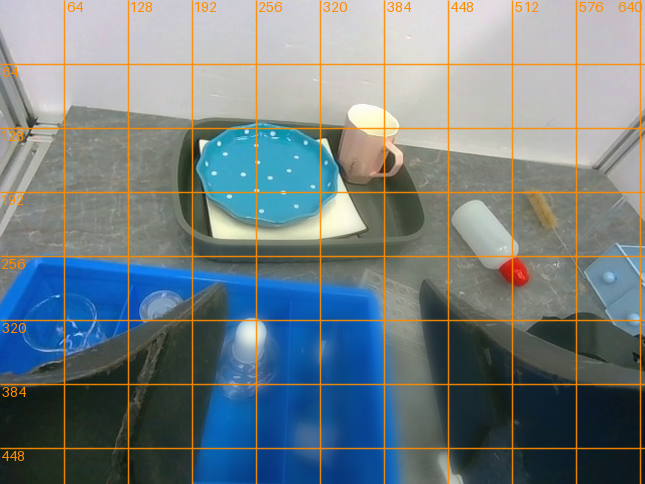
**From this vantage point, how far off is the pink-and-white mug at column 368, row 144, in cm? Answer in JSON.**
{"result_cm": 59.6}

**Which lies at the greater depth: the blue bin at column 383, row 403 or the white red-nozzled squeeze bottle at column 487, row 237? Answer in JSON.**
{"result": "white red-nozzled squeeze bottle"}

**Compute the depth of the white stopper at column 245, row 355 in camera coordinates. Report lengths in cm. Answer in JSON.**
{"result_cm": 35.7}

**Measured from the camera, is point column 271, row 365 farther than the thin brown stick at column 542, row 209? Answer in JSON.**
{"result": false}

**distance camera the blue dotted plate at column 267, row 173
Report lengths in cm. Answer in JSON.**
{"result_cm": 56.8}

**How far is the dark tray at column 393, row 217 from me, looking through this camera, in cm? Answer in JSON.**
{"result_cm": 63.4}

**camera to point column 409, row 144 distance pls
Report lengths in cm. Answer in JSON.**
{"result_cm": 81.3}

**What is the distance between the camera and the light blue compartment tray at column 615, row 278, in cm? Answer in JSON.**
{"result_cm": 60.6}

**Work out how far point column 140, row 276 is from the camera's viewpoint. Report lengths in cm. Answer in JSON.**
{"result_cm": 38.9}

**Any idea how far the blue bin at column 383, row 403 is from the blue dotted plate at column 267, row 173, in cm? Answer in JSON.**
{"result_cm": 35.1}

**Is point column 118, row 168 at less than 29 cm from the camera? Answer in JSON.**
{"result": false}

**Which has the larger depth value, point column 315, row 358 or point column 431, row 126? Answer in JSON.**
{"result": "point column 431, row 126"}

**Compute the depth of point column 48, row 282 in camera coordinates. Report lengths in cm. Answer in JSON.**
{"result_cm": 38.2}

